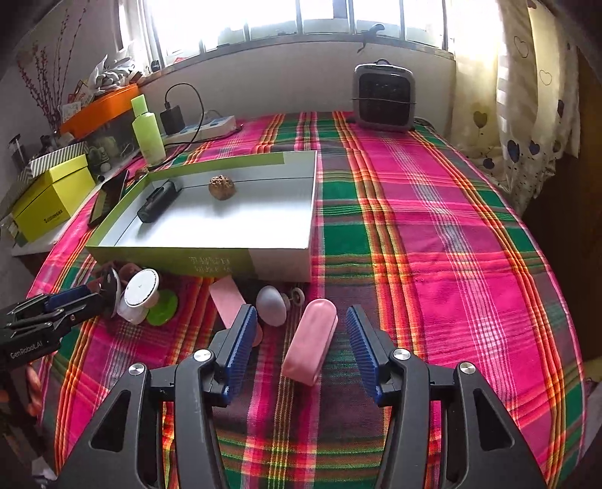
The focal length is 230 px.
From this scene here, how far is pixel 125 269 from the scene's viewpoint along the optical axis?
0.558ft

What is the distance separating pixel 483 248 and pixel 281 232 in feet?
0.632

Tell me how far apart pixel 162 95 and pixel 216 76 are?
18.8 cm

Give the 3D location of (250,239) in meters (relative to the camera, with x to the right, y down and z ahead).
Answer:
(-0.043, -0.012, 0.200)

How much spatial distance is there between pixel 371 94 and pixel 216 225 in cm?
34.8

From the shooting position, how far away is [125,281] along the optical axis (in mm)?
161

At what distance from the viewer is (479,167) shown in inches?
18.11

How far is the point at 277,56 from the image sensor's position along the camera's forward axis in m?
0.444

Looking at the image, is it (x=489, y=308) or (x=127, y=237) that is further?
(x=127, y=237)

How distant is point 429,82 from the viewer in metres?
0.442

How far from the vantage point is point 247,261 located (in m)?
0.153

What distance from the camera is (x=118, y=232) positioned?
0.223 m

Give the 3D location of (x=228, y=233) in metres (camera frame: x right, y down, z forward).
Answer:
(-0.065, -0.017, 0.208)

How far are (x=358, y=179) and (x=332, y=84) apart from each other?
1.431ft

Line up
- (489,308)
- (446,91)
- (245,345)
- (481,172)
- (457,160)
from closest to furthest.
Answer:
(245,345), (489,308), (481,172), (457,160), (446,91)

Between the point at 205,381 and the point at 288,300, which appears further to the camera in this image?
the point at 288,300

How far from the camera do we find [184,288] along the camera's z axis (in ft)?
0.561

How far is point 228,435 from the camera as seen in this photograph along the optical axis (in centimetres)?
9.7

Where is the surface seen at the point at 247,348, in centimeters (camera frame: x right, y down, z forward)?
(-2.2, 4.2, 9.4)

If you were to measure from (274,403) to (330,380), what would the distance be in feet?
0.116

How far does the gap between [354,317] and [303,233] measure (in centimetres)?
11.0

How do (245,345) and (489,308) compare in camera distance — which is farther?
(489,308)

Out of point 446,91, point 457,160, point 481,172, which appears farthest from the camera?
point 446,91
